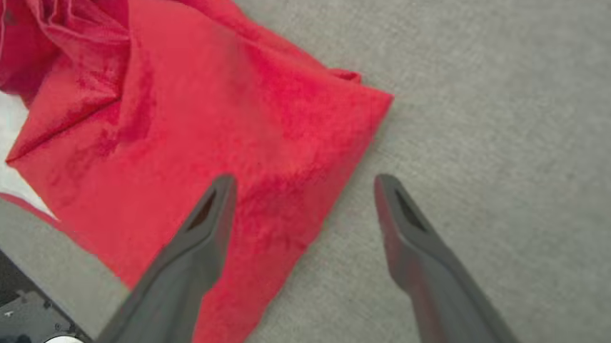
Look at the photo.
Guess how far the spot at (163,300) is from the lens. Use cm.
Around 6.7 cm.
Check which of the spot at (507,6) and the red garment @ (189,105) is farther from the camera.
Looks like the spot at (507,6).
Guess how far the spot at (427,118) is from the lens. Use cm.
Its depth is about 17.3 cm.
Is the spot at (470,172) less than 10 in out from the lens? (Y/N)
Y.
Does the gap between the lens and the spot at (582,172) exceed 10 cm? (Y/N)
Y.
